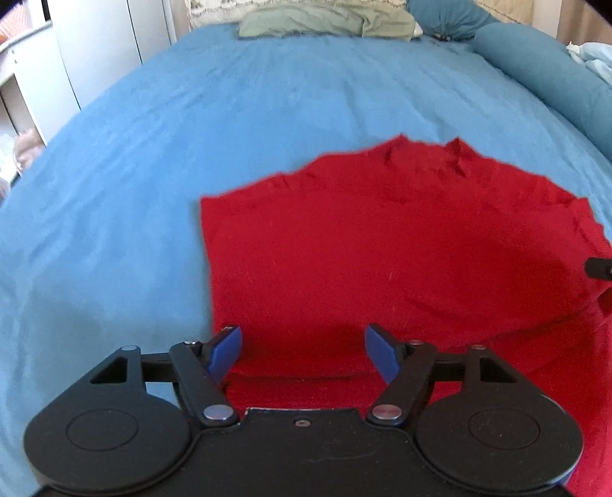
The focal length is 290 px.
Checking: how far is point <158, 208> from my camera right now, in m? Answer: 0.231 metres.
Checking: how far is point <165, 120> from my camera right now, in m? Answer: 0.336 metres.
Checking: how far is point <95, 250> from my camera right now, in m? Answer: 0.206 metres.
Checking: how far is point <90, 308> from my camera right now, in m? Answer: 0.174 metres.
Checking: how far is point <369, 312> from my camera right now, in m? Answer: 0.162 metres.
